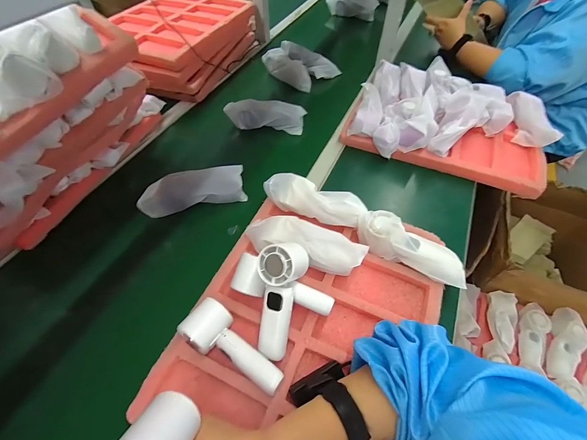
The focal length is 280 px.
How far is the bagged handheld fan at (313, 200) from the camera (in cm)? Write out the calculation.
Edges: (264, 182), (362, 214)
Physical span ≈ 18.5 cm
Span in pixels = √((362 - 264)² + (214 - 182)²) = 103 px
Distance = focal length × physical span / span in pixels = 280 × 18.5 / 103 = 50.3 cm
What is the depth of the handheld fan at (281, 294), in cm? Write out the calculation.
Edges: (280, 243), (280, 360)
Physical span ≈ 15.9 cm
Span in pixels = 360 - 243 = 117 px
Distance = focal length × physical span / span in pixels = 280 × 15.9 / 117 = 38.1 cm
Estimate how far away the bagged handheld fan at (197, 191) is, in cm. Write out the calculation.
Edges: (137, 201), (242, 181)
Physical span ≈ 21.5 cm
Span in pixels = √((242 - 137)² + (201 - 181)²) = 107 px
Distance = focal length × physical span / span in pixels = 280 × 21.5 / 107 = 56.3 cm
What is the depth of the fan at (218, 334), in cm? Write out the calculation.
Edges: (191, 311), (275, 391)
Physical span ≈ 15.4 cm
Span in pixels = √((275 - 191)² + (391 - 311)²) = 116 px
Distance = focal length × physical span / span in pixels = 280 × 15.4 / 116 = 37.2 cm
